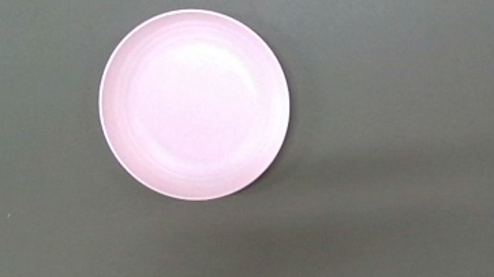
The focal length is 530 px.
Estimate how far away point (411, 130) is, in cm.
56.4
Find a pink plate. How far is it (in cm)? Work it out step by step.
Position in the image: (194, 100)
Endpoints: (194, 10), (194, 199)
Apparent size = 199 - 10 = 189 px
Actual size ~ 19.7 cm
Depth = focal length * actual size / apparent size = 530 * 19.7 / 189 = 55.2 cm
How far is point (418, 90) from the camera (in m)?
0.560
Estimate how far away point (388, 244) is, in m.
0.579
